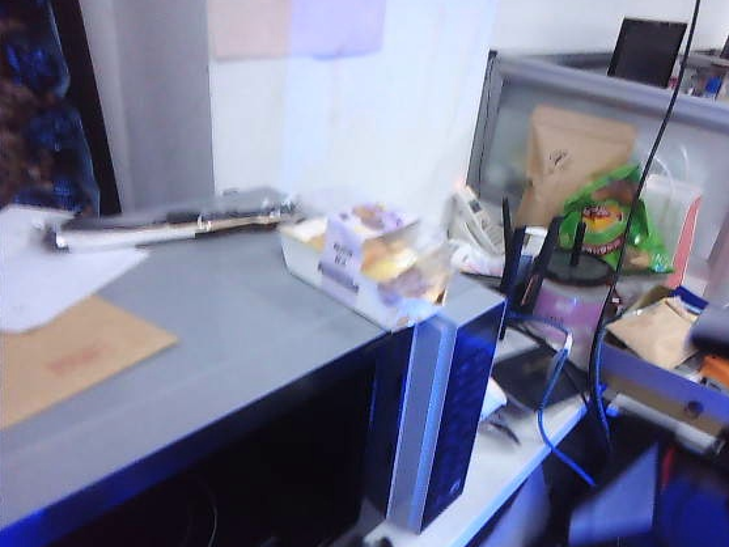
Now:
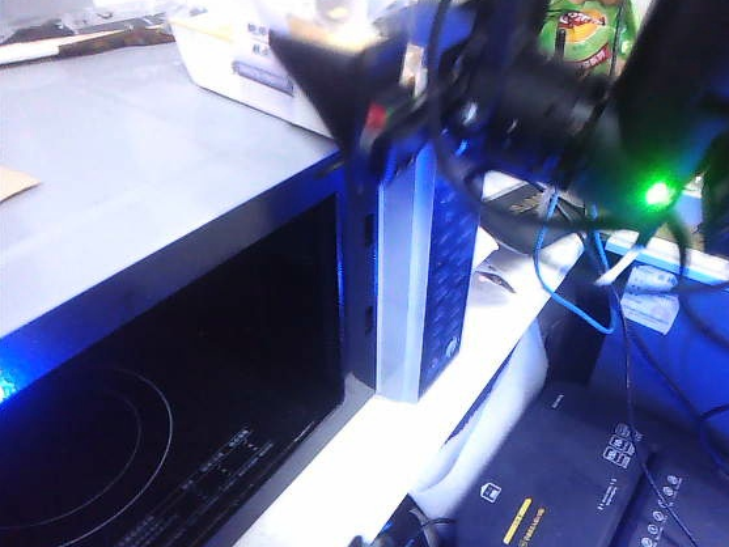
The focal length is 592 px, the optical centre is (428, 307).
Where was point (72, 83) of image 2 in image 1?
[203, 261]
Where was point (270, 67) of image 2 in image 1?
[344, 273]
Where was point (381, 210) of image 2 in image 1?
[409, 371]
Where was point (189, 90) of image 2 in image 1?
[283, 275]
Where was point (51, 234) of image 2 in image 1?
[186, 382]
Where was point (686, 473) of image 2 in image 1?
out of view
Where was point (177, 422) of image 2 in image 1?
[221, 522]
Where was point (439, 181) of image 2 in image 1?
[456, 355]
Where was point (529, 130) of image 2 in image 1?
moved
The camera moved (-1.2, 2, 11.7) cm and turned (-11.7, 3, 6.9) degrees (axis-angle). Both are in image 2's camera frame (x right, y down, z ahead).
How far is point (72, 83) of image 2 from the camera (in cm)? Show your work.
In image 1: (203, 261)
Lens distortion: small
Corrected for the turn = (203, 261) rotated by (11.7, -3, -6.9) degrees = (147, 165)
Parallax in y = 165 − 83 = 82 px
Pixels from centre = 165 − 307 = -142 px
Depth = (focal length × move down − pixels from centre × move ahead) ÷ parallax = (592 × 2 − (-142) × 11.7) ÷ 82 = (1184 − (-1661.4)) ÷ 82 = 2845.4 ÷ 82 = 34.7 cm
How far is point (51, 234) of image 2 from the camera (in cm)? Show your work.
In image 1: (186, 382)
Lens distortion: small
Corrected for the turn = (186, 382) rotated by (11.7, -3, -6.9) degrees = (155, 292)
Parallax in x = 155 − 51 = 104 px
Pixels from centre = 155 − 428 = -273 px
Depth = (focal length × move right − pixels from centre × move ahead) ÷ parallax = (592 × (-1.2) − (-273) × 11.7) ÷ 104 = (-710.4 − (-3194.1)) ÷ 104 = 2483.7 ÷ 104 = 23.9 cm
